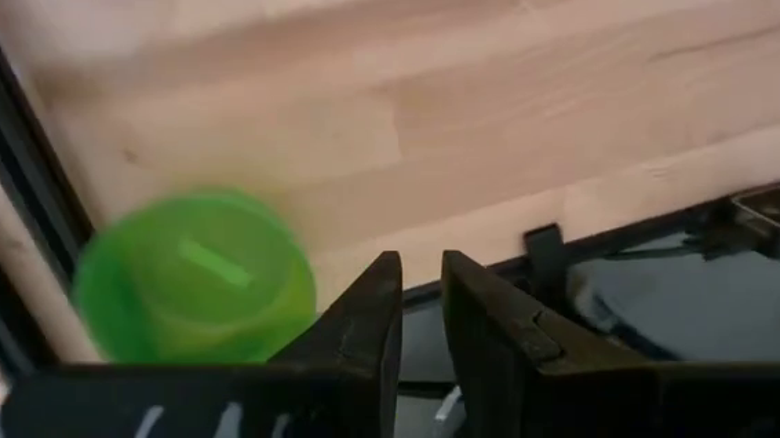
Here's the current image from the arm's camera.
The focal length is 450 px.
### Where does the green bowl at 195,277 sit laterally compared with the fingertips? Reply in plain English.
Measured left/right from the fingertips, the green bowl at 195,277 sits 0.121 metres to the left.

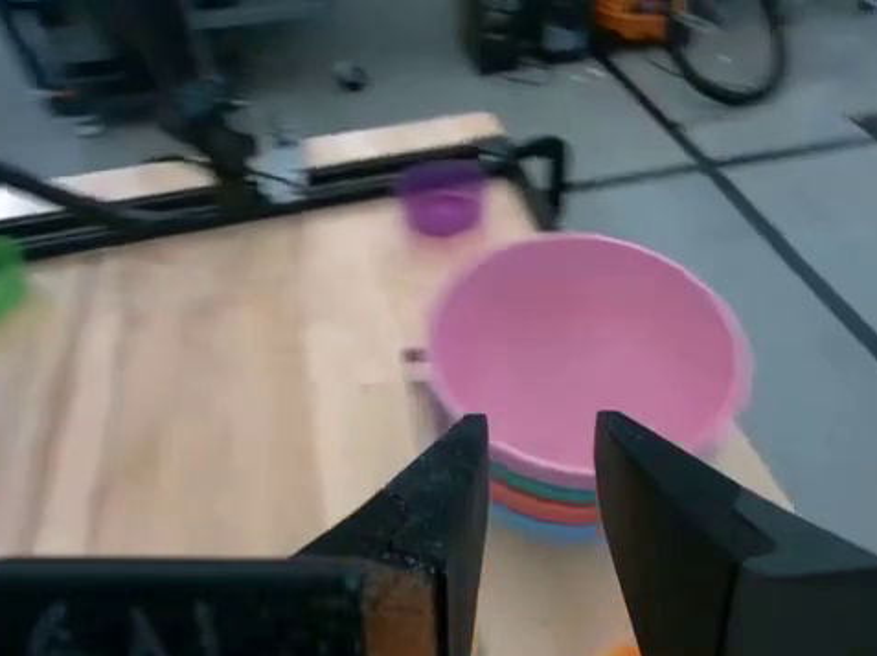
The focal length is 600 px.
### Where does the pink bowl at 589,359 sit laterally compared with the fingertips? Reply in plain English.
Measured left/right from the fingertips, the pink bowl at 589,359 sits 0.050 metres to the right.

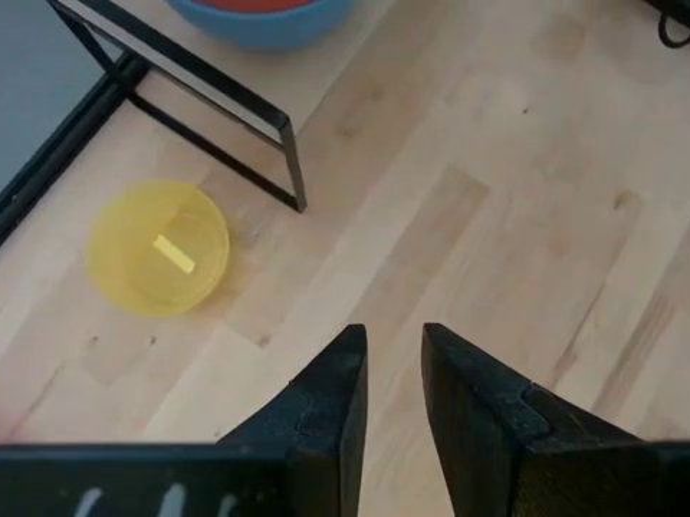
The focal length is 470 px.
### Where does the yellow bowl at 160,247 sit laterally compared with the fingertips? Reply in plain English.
Measured left/right from the fingertips, the yellow bowl at 160,247 sits 0.194 metres to the left.

